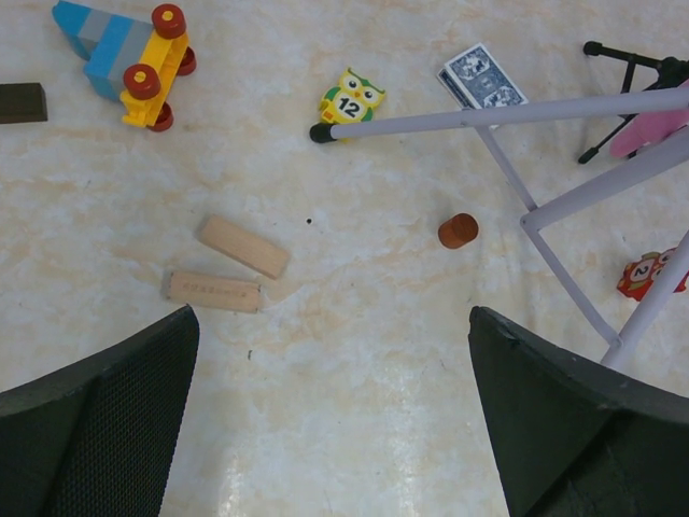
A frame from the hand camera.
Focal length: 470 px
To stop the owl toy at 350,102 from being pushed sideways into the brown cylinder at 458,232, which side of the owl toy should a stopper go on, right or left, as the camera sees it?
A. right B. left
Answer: A.
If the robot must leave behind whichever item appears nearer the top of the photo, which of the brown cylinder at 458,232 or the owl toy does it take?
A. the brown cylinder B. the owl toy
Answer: A.
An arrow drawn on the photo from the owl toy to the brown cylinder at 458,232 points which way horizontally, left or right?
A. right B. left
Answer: A.
